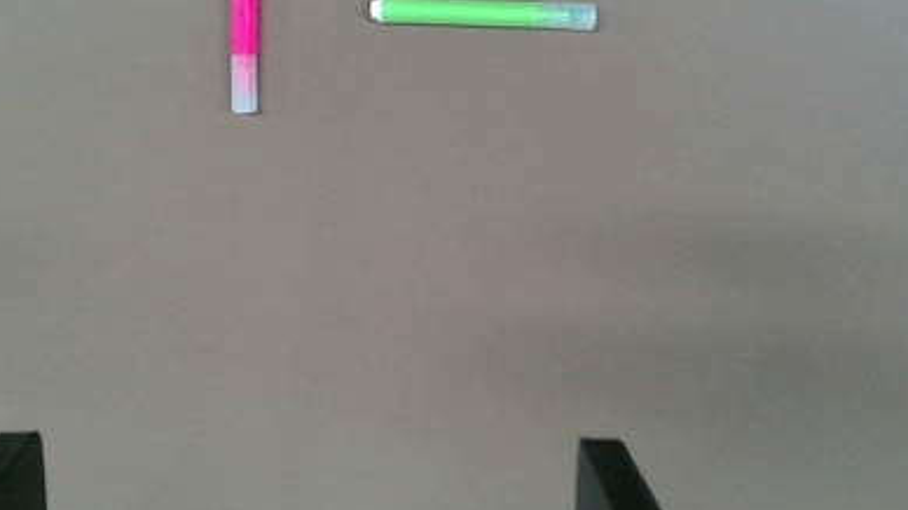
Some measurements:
The green pen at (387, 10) lies roughly 398 millimetres from the fingertips.
